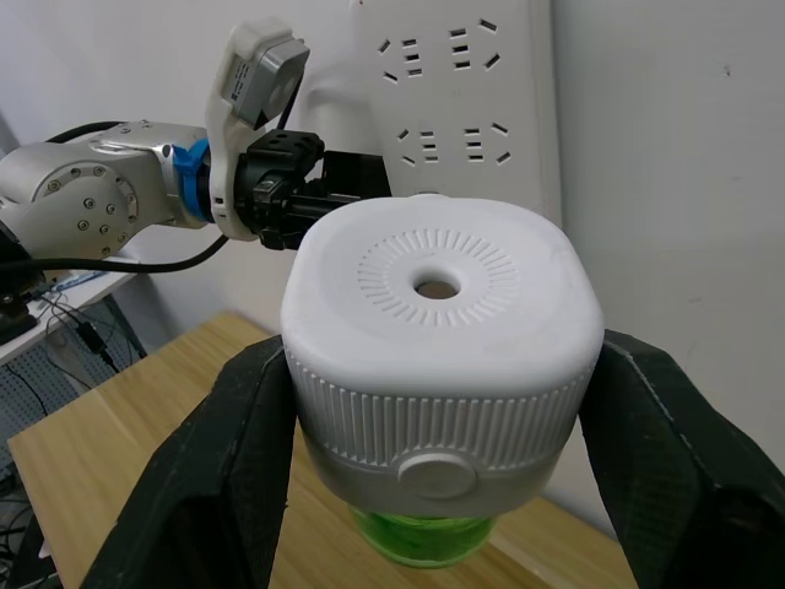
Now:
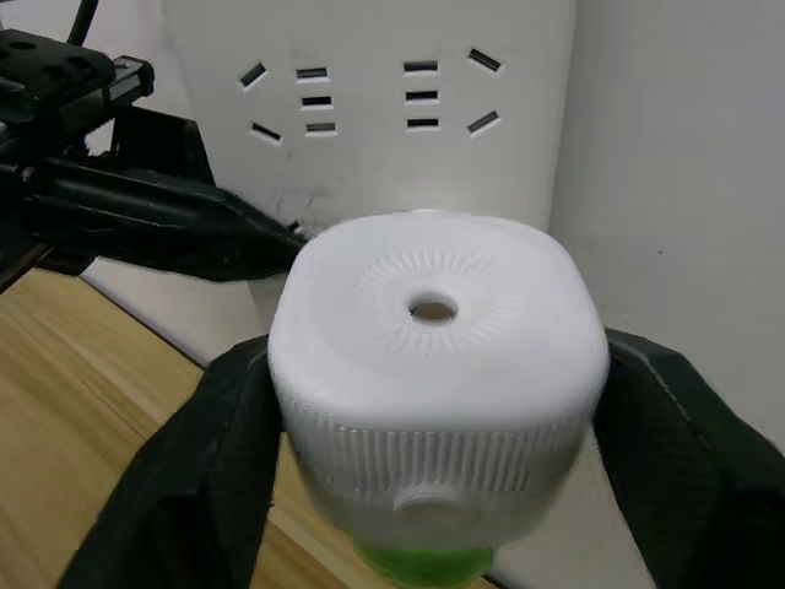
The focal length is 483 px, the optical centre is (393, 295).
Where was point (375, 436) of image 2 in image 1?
moved
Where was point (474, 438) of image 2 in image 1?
moved
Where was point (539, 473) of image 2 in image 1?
on the gripper
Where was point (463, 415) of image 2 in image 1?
moved
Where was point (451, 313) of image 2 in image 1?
moved
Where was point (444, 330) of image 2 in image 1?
moved
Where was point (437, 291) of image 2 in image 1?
moved
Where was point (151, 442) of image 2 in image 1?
on the gripper
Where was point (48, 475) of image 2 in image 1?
hidden
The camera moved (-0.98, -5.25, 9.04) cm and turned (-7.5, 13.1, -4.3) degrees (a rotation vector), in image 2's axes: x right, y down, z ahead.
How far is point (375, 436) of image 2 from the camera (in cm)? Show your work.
Match in image 1: it moved, so can't triangulate
Depth ≈ 6.9 cm
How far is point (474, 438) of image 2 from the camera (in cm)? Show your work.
Match in image 1: it moved, so can't triangulate
Depth ≈ 6.9 cm
